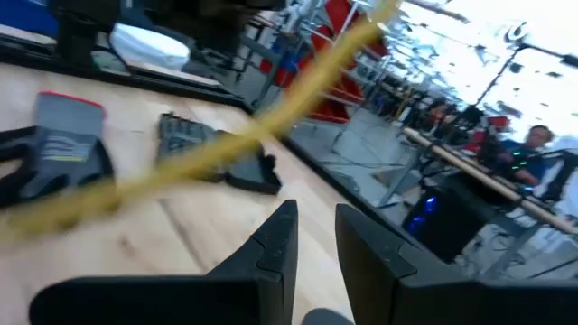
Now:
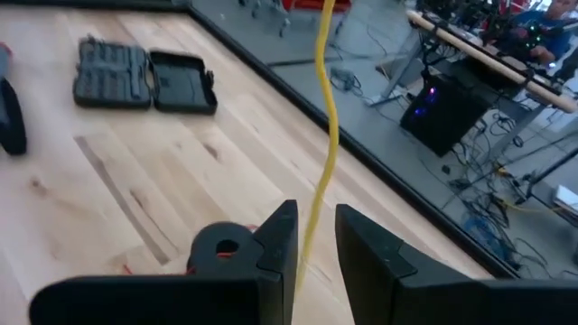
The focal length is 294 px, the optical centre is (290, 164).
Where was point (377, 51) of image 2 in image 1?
[372, 161]
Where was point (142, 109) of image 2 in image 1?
[215, 182]
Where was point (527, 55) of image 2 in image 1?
[513, 177]
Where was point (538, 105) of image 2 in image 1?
[535, 223]
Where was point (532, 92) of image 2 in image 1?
[527, 210]
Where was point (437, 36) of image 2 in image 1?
[433, 152]
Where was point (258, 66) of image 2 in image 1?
[304, 155]
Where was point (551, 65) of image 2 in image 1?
[536, 188]
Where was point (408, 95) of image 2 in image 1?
[404, 203]
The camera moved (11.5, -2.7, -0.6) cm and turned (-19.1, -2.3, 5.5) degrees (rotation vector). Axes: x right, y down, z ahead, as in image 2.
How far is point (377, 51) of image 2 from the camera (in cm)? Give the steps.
Match in image 1: (372, 161)
Lens distortion: small
Without the rotation = (372, 161) rotated by (19.1, 2.3, -5.5) degrees = (385, 49)
Parallax in x = 385 - 377 = 8 px, too small to triangulate
Depth by eye: about 386.3 cm
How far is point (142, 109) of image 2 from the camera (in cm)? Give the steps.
Match in image 1: (215, 182)
Lens distortion: small
Without the rotation = (215, 182) rotated by (19.1, 2.3, -5.5) degrees = (223, 89)
Parallax in x = 223 - 142 = 81 px
Pixels from centre = 223 - 290 = -67 px
Depth = (focal length * move right - pixels from centre * move ahead) / parallax = (294 * 11.5 - (-67) * (-0.6)) / 81 = (3381 - 40.2) / 81 = 3340.8 / 81 = 41.2 cm
